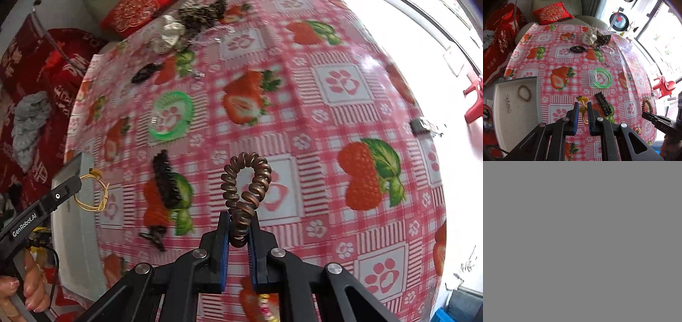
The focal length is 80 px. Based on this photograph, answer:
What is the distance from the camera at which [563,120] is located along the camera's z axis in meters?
0.075

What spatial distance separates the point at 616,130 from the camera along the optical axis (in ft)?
0.211

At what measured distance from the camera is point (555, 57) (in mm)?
271

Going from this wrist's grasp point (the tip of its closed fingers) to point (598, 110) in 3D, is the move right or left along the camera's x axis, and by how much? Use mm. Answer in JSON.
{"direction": "right", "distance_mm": 48}

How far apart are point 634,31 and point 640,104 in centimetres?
213.2

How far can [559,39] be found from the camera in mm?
321

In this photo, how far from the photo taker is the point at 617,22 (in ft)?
4.079

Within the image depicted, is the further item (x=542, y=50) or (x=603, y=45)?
(x=603, y=45)

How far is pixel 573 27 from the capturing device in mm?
394

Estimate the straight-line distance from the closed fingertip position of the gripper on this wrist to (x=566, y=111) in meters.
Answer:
0.098

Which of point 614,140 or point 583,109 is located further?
point 583,109

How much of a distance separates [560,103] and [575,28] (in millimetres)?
446

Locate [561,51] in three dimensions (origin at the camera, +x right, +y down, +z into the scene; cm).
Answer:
(-9.3, -14.1, 28.9)

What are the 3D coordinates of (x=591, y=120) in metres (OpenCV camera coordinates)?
(0.009, 0.040, 0.078)

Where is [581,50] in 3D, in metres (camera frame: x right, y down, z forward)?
(-0.010, -0.145, 0.301)

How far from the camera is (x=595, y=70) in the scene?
10.23 inches

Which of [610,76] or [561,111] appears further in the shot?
[610,76]

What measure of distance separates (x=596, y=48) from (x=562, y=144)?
1.200 feet

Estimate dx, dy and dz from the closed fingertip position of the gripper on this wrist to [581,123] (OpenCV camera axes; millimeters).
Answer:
(-5, 78, 69)

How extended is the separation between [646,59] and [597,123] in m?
2.396

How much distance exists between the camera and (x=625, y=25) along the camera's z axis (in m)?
1.050

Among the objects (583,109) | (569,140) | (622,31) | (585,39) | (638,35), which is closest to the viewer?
(583,109)

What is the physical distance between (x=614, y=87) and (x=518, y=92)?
340 mm

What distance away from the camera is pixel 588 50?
322 millimetres

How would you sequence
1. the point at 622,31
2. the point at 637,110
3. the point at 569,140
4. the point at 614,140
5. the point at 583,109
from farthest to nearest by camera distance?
the point at 622,31 → the point at 637,110 → the point at 569,140 → the point at 583,109 → the point at 614,140

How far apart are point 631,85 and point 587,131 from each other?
0.862 ft

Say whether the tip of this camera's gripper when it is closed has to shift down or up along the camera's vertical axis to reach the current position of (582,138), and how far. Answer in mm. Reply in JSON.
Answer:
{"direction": "down", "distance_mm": 121}
